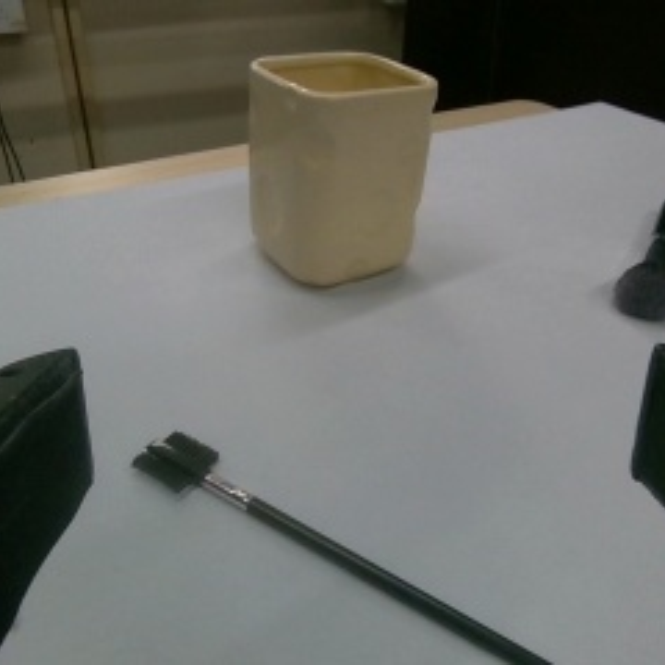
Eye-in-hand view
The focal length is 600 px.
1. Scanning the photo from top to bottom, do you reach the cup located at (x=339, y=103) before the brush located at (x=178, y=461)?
yes
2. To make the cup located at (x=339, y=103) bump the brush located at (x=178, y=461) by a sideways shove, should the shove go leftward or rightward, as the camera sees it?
leftward
